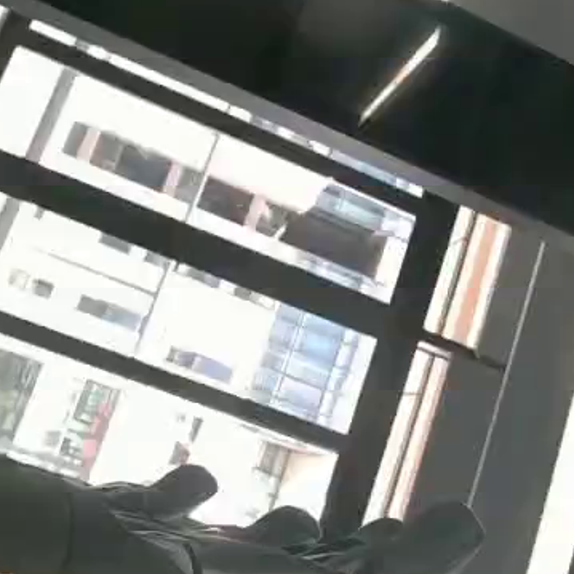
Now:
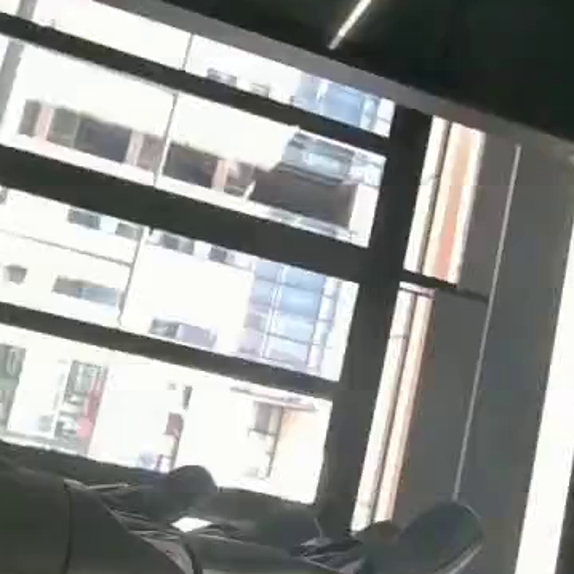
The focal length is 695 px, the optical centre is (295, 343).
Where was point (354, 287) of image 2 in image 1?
[372, 340]
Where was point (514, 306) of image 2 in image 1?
[531, 376]
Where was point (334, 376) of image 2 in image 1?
[345, 425]
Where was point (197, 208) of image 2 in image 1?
[225, 247]
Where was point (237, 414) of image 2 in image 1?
[243, 451]
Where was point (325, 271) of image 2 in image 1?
[344, 323]
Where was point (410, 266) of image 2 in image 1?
[430, 326]
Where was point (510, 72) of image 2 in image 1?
[536, 170]
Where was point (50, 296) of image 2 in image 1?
[73, 315]
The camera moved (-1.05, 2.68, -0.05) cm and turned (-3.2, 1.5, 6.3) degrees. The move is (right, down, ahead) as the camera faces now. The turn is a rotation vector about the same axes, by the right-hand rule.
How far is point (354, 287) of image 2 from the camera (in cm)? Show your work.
Match in image 1: (372, 340)
Lens distortion: small
Without the rotation = (372, 340) rotated by (3.2, -1.5, -6.3) degrees = (351, 294)
Disparity in y = 294 - 287 = 7 px, too small to triangulate
Depth ≈ 276.9 cm
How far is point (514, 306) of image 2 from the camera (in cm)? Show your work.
Match in image 1: (531, 376)
Lens distortion: small
Without the rotation = (531, 376) rotated by (3.2, -1.5, -6.3) degrees = (511, 312)
Disparity in y = 312 - 306 = 6 px, too small to triangulate
Depth ≈ 269.6 cm
